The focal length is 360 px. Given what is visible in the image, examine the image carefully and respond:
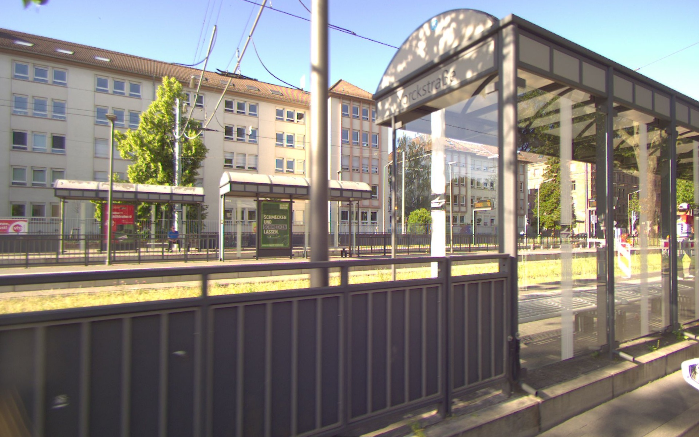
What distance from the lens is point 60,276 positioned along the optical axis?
8619 millimetres

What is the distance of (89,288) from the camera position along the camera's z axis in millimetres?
8265

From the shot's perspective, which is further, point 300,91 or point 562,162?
point 562,162

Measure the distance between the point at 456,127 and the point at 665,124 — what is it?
2.26 meters

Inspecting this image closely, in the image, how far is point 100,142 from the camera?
1461 inches

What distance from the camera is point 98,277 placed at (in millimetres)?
9015

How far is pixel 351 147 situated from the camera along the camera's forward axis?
148 ft

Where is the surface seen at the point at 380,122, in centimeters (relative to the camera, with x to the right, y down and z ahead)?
(34, -111, 419)

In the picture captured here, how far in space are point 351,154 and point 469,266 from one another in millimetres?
33314

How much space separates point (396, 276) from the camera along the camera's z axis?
11.0 m

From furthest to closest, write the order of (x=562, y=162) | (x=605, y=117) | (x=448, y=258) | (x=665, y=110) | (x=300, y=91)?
(x=665, y=110), (x=605, y=117), (x=562, y=162), (x=448, y=258), (x=300, y=91)

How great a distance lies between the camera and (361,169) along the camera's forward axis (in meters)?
46.2

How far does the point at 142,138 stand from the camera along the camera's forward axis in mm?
30194

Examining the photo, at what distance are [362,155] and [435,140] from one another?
4361cm

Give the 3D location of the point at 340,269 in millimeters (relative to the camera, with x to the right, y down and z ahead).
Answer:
(-421, 1602, 12457)

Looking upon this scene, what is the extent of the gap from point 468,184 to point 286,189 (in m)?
54.6

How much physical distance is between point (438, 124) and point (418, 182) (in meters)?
51.0

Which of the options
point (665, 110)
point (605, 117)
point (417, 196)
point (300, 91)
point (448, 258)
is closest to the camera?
point (300, 91)

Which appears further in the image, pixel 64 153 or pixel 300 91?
pixel 64 153

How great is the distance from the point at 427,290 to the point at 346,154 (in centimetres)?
3803

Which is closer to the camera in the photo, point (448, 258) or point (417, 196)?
point (448, 258)

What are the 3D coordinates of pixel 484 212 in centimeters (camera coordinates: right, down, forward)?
(2433, -150, 6582)

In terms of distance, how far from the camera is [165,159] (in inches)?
1248
